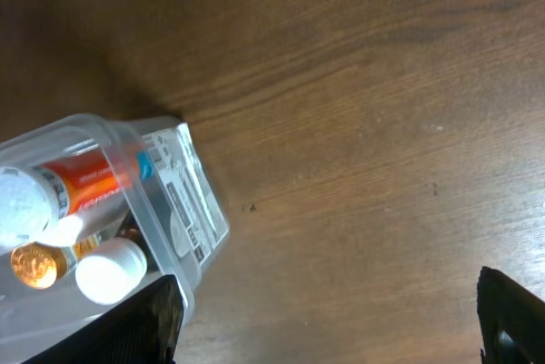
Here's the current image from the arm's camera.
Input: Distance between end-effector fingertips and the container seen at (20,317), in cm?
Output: 42.2
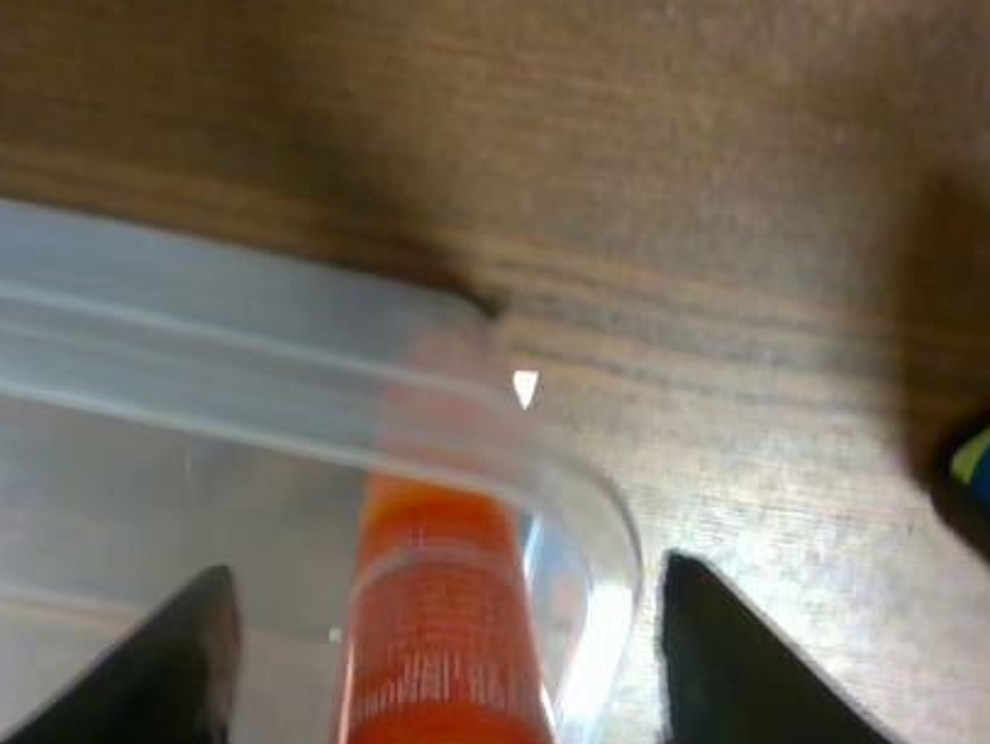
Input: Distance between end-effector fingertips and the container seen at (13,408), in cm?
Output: 15.7
